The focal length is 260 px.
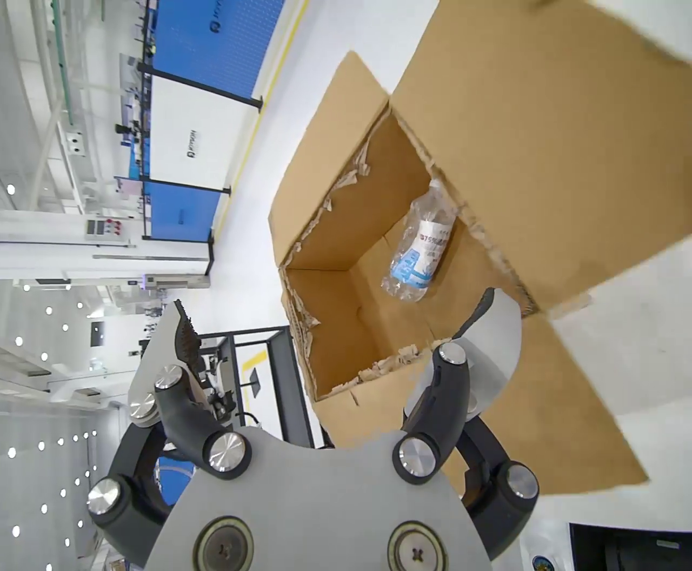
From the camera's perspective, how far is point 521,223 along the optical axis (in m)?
0.155

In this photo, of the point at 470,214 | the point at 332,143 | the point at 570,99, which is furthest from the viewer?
the point at 332,143

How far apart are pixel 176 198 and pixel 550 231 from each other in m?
4.537

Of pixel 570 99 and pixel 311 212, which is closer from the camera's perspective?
pixel 570 99

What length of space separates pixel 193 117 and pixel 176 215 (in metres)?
1.855

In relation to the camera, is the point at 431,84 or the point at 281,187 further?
the point at 281,187

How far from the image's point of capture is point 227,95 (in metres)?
2.619

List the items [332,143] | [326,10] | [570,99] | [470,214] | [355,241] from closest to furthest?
[570,99] < [470,214] < [332,143] < [355,241] < [326,10]

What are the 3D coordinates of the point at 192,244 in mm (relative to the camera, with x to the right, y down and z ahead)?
(-2410, -673, 4744)

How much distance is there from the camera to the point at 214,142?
10.296 feet

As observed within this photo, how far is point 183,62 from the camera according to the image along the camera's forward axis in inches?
89.12

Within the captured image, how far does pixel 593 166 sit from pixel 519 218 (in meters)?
0.045

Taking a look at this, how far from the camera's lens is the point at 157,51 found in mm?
2145

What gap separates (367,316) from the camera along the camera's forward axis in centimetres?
47.9

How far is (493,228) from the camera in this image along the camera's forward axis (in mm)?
170

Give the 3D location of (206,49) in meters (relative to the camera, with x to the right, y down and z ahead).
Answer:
(-1.036, -2.073, 2.202)

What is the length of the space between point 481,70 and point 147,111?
3.609 metres

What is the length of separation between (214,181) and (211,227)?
1.103m

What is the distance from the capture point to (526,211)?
0.151 m

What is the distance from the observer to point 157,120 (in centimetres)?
273.8

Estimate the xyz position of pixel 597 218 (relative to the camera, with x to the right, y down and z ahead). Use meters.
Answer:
(0.143, -0.033, 0.122)

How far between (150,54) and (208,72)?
0.484 m

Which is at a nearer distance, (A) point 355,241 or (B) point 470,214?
(B) point 470,214
